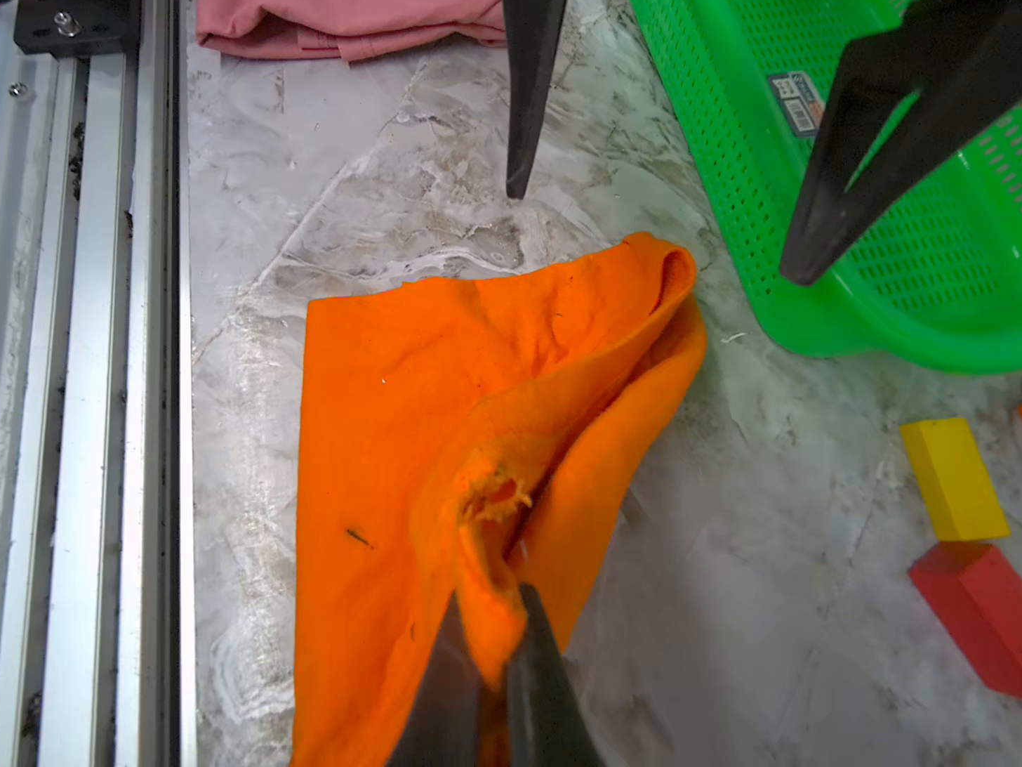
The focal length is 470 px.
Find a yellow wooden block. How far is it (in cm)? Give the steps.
Location: (962, 505)
Edges: (922, 492), (986, 469)
Apparent span = √((986 - 922)² + (492 - 469)²) = 68 px
Physical span ≈ 3.5 cm
Distance from the camera = focal length · physical span / apparent span = 470 · 3.5 / 68 = 24.2 cm
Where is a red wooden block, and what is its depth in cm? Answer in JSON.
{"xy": [1018, 651], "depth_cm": 21.3}
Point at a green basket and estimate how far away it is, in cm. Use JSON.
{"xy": [1018, 265], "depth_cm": 31.2}
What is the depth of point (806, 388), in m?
0.278
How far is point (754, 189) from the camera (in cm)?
26.0
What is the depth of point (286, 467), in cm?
24.1
